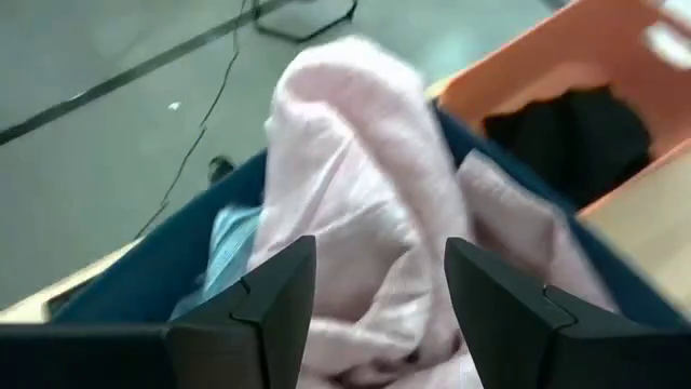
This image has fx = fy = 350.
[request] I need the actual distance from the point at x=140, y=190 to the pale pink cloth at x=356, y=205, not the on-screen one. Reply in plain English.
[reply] 143.4 cm
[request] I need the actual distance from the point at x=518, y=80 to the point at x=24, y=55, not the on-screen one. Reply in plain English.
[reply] 231.3 cm
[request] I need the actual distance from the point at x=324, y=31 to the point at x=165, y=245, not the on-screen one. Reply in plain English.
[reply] 150.0 cm
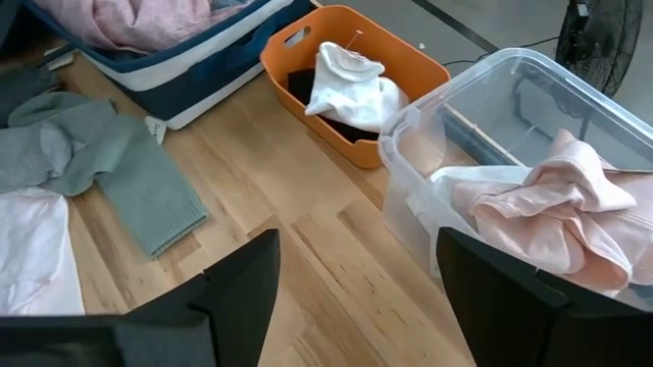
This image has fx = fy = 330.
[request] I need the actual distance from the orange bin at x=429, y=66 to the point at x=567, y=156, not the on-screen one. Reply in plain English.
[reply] 20.5 cm
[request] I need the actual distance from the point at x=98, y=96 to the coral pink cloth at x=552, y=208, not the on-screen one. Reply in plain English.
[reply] 54.3 cm
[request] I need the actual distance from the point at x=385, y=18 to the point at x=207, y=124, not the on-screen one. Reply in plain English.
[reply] 171.6 cm
